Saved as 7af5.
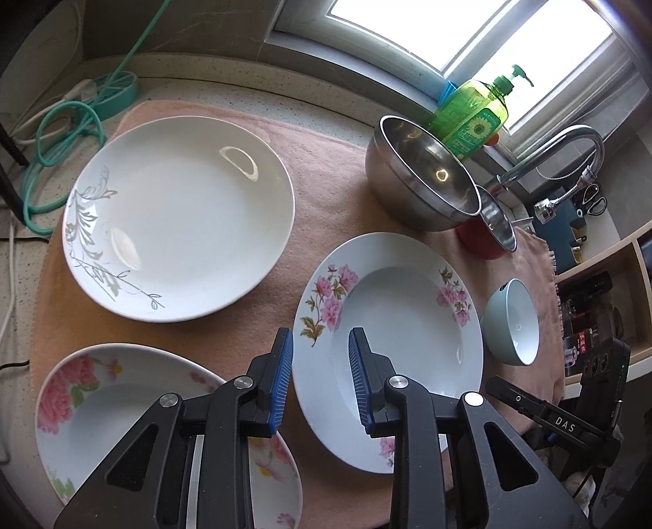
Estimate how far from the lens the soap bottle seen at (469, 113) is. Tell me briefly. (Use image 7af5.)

Looks like 28.5 centimetres.

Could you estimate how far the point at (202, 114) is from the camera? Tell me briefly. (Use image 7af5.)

Roughly 21.6 centimetres from the viewpoint.

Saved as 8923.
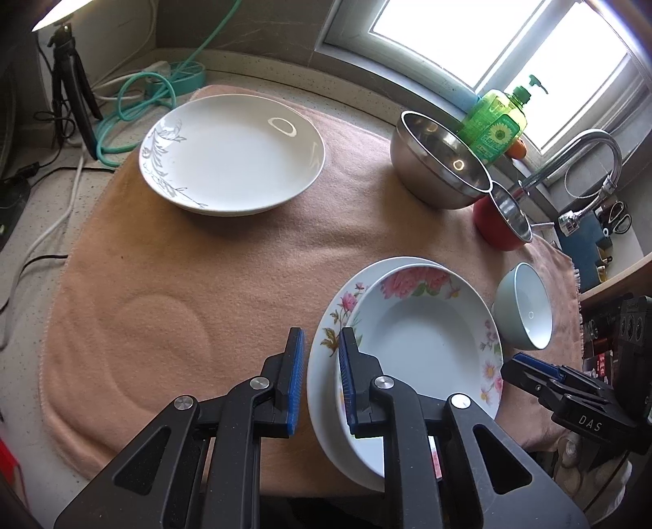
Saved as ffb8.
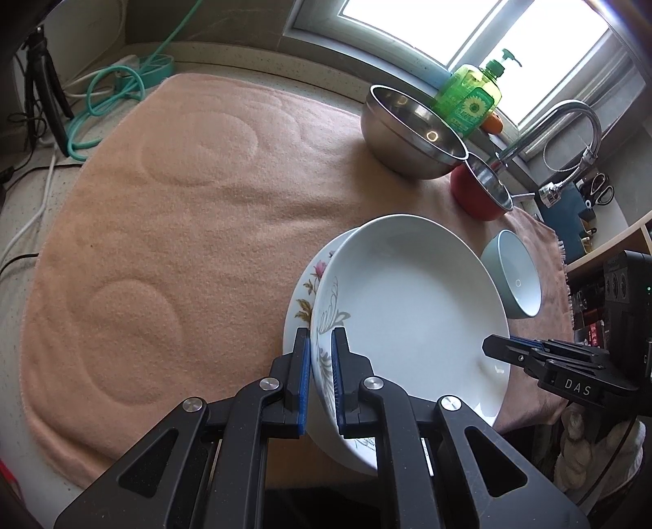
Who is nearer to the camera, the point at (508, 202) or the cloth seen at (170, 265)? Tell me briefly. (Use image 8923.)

That's the cloth seen at (170, 265).

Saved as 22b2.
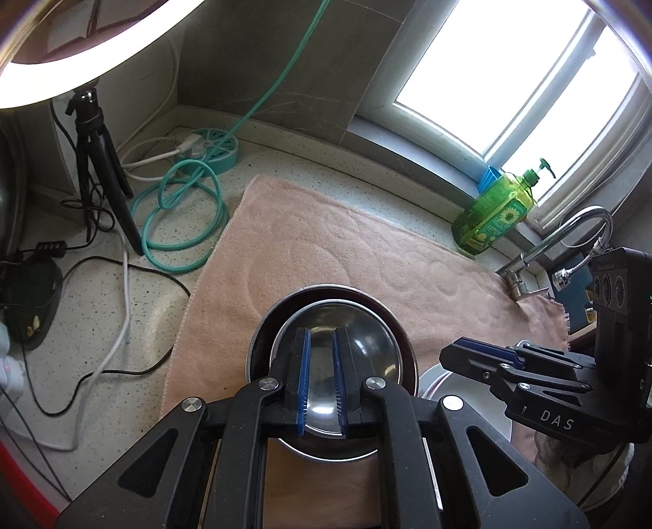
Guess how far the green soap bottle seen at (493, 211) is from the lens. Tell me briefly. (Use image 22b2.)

Around 40.9 centimetres.

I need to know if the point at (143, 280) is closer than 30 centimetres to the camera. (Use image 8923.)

yes

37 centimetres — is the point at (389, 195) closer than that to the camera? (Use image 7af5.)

yes

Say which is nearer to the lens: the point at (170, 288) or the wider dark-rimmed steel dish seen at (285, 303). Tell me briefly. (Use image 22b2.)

Going with the wider dark-rimmed steel dish seen at (285, 303).

